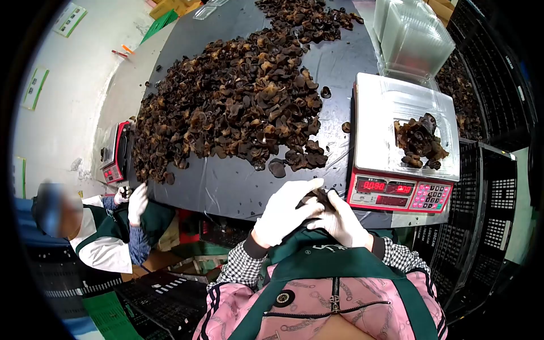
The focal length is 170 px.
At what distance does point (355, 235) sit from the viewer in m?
0.303

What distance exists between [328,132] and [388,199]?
0.753ft

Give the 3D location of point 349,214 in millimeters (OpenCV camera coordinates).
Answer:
(142, 94, 316)

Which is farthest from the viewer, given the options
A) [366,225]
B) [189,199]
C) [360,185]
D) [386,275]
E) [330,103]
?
[189,199]

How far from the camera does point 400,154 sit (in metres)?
0.290

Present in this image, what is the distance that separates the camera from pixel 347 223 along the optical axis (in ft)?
1.008

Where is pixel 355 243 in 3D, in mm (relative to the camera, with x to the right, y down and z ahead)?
(158, 155, 301)

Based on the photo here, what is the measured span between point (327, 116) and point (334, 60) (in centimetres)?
20.5

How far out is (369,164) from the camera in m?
0.309

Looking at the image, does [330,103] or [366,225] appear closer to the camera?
[366,225]

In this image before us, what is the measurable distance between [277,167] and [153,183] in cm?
53.8

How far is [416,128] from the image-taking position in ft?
0.833

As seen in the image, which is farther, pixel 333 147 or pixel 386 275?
pixel 333 147

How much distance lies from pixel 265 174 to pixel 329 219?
0.205 meters

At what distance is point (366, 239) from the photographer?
0.302 metres

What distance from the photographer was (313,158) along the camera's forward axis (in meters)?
0.415

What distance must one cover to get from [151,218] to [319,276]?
0.887m

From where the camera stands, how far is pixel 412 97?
28.6 cm

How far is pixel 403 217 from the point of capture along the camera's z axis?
0.362 m

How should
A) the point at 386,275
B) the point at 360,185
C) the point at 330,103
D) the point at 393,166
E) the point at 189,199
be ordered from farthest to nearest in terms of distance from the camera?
the point at 189,199 → the point at 330,103 → the point at 360,185 → the point at 393,166 → the point at 386,275

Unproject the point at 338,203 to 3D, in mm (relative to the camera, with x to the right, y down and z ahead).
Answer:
(119, 70, 319)

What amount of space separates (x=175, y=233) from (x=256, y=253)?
0.847 meters

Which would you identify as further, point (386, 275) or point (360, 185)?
point (360, 185)
